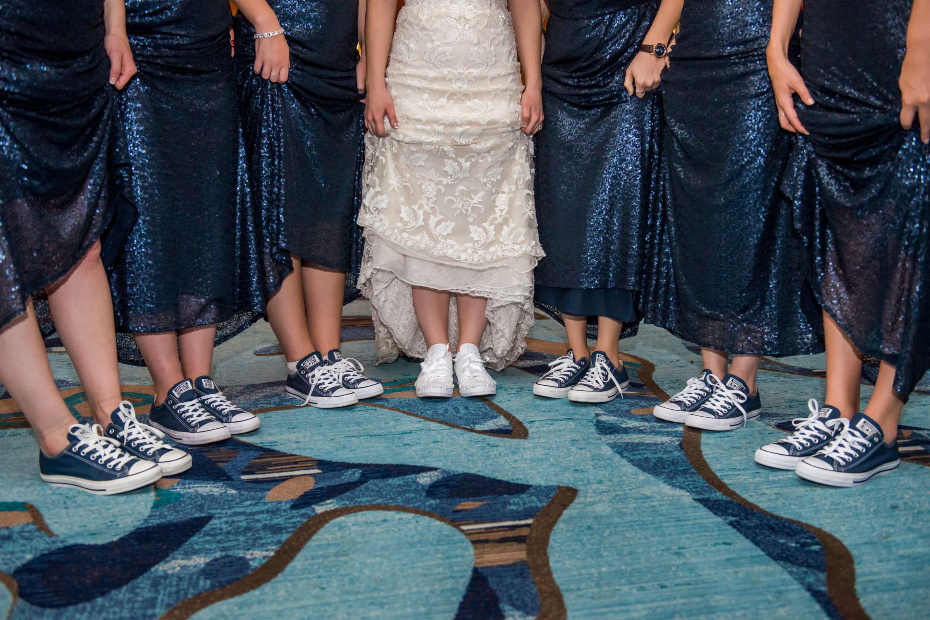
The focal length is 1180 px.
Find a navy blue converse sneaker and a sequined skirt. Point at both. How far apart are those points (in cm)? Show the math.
Navy blue converse sneaker: at (96, 464), depth ≈ 229.7 cm
Sequined skirt: at (300, 148), depth ≈ 278.6 cm
Offset in the image plane ≈ 75.7 cm
Depth offset = 278.6 - 229.7 = 48.9 cm
Straight-line distance = √(offset in the image plane² + depth offset²) = √(75.7² + 48.9²) = 90.1 cm
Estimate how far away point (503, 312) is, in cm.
301.9
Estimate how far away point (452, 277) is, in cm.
293.0
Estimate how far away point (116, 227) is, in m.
2.51
